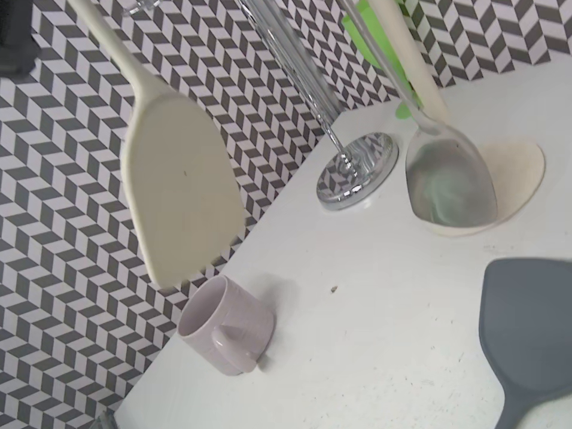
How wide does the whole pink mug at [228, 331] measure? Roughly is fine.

Approximately 13 cm.

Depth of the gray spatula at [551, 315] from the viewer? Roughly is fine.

Approximately 28 cm.

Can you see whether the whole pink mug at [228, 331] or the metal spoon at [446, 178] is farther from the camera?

The whole pink mug.

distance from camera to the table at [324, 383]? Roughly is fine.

Approximately 41 cm.

